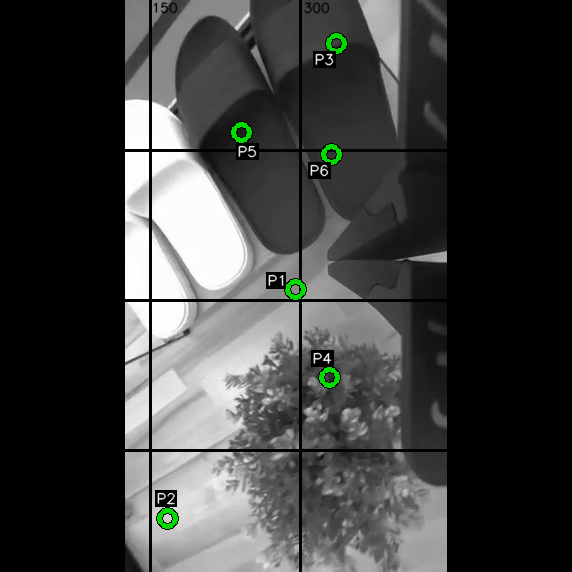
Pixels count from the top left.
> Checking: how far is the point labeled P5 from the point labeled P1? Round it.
about 8 inches
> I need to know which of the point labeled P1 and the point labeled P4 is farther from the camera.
the point labeled P1
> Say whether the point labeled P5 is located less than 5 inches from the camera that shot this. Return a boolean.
false
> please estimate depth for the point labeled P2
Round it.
about 19 inches
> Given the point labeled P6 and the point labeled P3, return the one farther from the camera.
the point labeled P6
